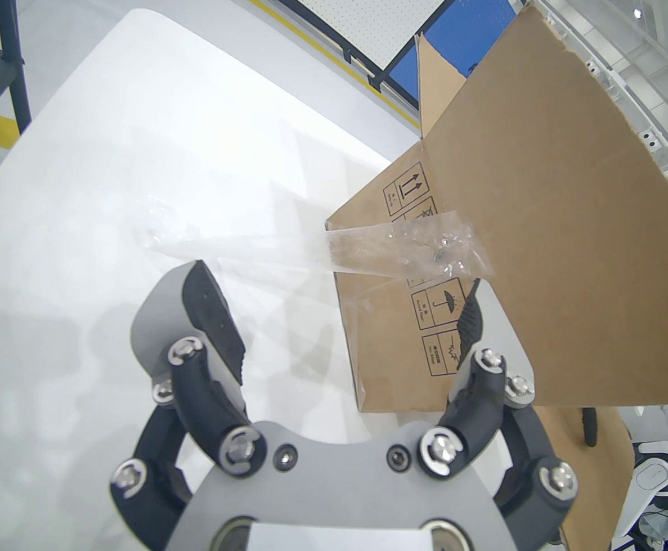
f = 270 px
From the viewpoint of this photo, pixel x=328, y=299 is 316 millimeters away.
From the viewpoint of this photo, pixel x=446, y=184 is 203 millimeters away.
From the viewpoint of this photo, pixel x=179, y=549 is 47 millimeters away.
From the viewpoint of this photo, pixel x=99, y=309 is 189 millimeters away.
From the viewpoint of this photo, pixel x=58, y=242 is 187 millimeters away.
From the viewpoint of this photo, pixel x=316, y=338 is 289 millimeters away.
